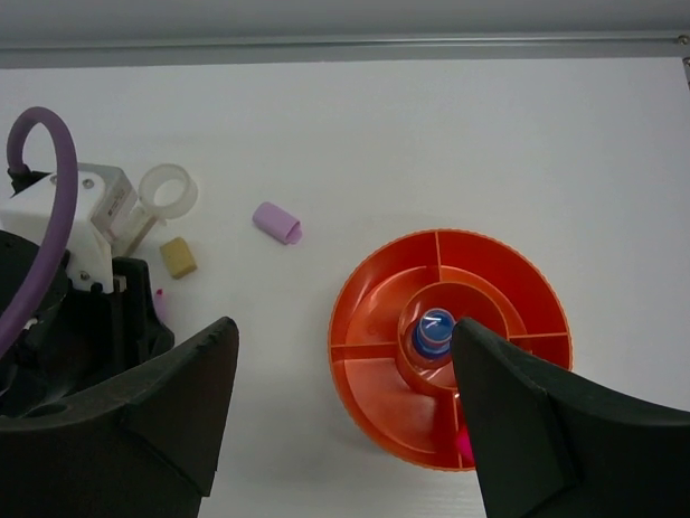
Of pixel (192,197) and pixel (481,479), the one farther from the camera is pixel (192,197).
Comparing how far pixel (173,196) and pixel (554,387) are from the camera, the nearer is pixel (554,387).
Of pixel (470,251) and pixel (331,63), nearest the camera position is pixel (470,251).
The vector from pixel (481,479) to pixel (554,387) has a length of 1.8 inches.
Pixel (248,383) appears at a camera distance of 14.3 inches.
